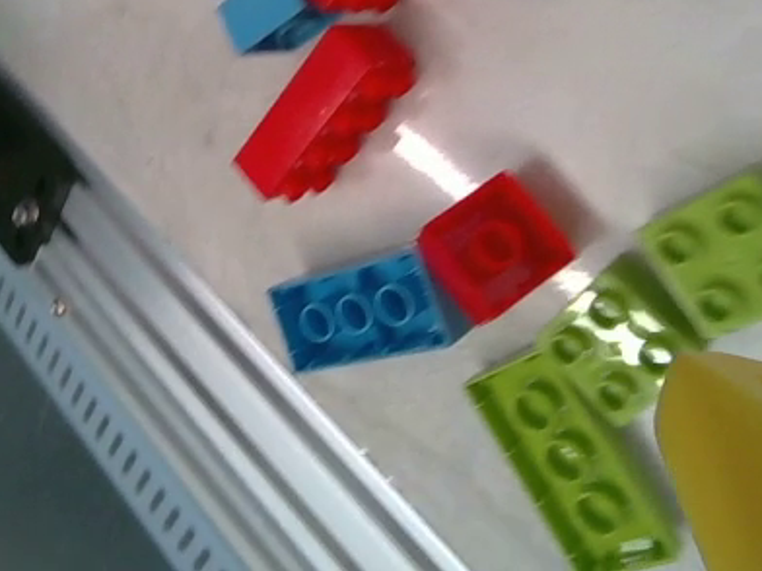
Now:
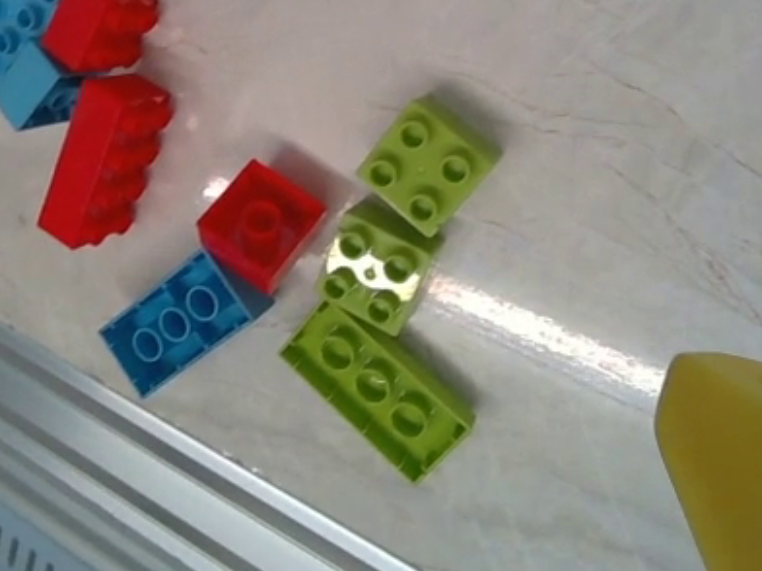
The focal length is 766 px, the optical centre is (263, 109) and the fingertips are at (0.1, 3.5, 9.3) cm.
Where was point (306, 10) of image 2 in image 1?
[623, 13]
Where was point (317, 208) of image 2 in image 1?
[565, 250]
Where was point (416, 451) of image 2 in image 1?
[595, 548]
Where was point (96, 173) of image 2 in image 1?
[314, 130]
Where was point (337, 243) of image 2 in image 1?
[584, 303]
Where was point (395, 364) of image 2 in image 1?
[598, 443]
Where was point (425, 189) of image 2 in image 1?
[725, 285]
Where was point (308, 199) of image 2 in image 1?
[554, 235]
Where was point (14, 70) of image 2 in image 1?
out of view
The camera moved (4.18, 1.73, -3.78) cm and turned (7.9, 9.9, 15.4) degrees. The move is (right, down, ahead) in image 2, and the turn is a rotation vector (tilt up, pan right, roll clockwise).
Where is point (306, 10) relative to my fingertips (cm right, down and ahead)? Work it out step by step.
In image 1: (623, 13)
Lens distortion: small
Corrected for the turn = (623, 13) rotated by (-7.9, -9.9, -15.4) degrees = (448, 52)
Shift in x = 448 - 306 = 142 px
Pixels from centre = 448 - 263 = 185 px
Depth = (focal length * move right - pixels from centre * move ahead) / shift = (766 * 4.18 - 185 * (-3.78)) / 142 = (3201.88 - (-699.3)) / 142 = 3901.18 / 142 = 27.5 cm
Right of the camera = (x - centre x) * depth / focal length = (306 - 263) * 27.5 / 766 = 1.5 cm
Down from the camera = (y - centre y) * depth / focal length = (10 - 109) * 27.5 / 766 = -3.6 cm
From the fingertips = (right, down, depth) - fingertips = (1.5, -3.6, 27.5) - (0.1, 3.5, 9.3) = (1.4, -7.1, 18.2) cm
Would the fingertips close on that exact spot? no
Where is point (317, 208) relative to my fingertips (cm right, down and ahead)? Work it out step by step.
In image 1: (565, 250)
Lens distortion: small
Corrected for the turn = (565, 250) rotated by (-7.9, -9.9, -15.4) degrees = (467, 284)
Shift in x = 467 - 317 = 150 px
Pixels from centre = 467 - 263 = 204 px
Depth = (focal length * move right - pixels from centre * move ahead) / shift = (766 * 4.18 - 204 * (-3.78)) / 150 = (3201.88 - (-771.12)) / 150 = 3973 / 150 = 26.5 cm
Right of the camera = (x - centre x) * depth / focal length = (317 - 263) * 26.5 / 766 = 1.9 cm
Down from the camera = (y - centre y) * depth / focal length = (208 - 109) * 26.5 / 766 = 3.4 cm
From the fingertips = (right, down, depth) - fingertips = (1.9, 3.4, 26.5) - (0.1, 3.5, 9.3) = (1.8, -0.1, 17.2) cm
Would the fingertips close on that exact spot? no
